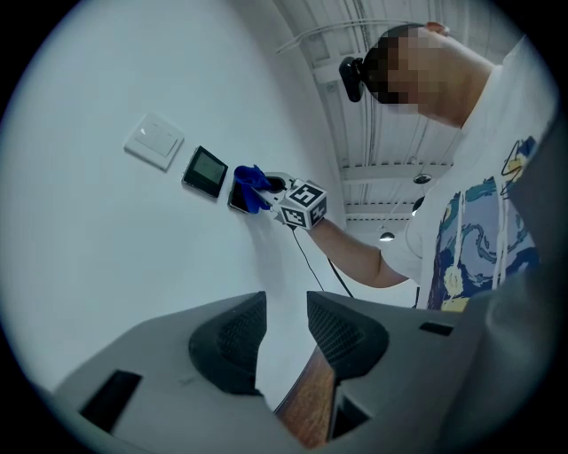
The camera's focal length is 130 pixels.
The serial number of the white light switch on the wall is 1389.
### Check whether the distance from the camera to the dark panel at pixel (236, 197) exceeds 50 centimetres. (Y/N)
N

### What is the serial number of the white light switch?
The light switch's serial number is 1389.

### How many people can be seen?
One person

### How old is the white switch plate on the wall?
The photo can't show how old the switch plate is.

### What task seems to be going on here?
Someone seems to be wiping a dark panel on the wall with a blue cloth held in a gripper.

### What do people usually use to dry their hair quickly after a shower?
A hair dryer

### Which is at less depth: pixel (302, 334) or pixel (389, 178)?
pixel (302, 334)

